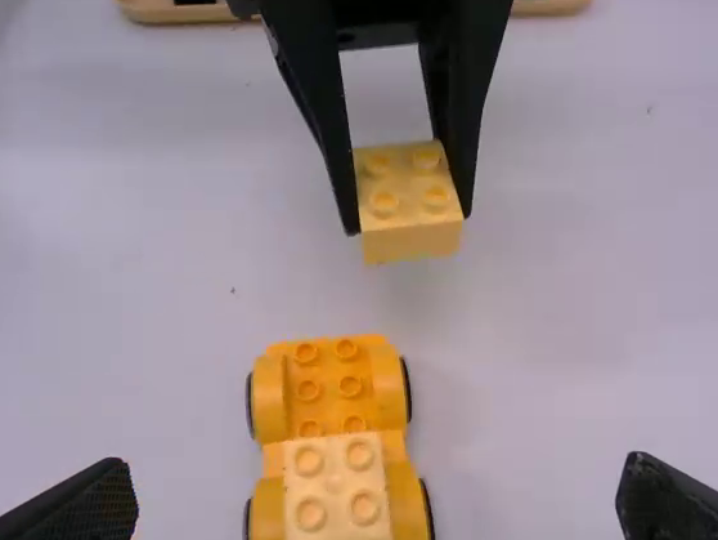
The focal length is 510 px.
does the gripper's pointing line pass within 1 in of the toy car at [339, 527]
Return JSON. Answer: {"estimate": false}
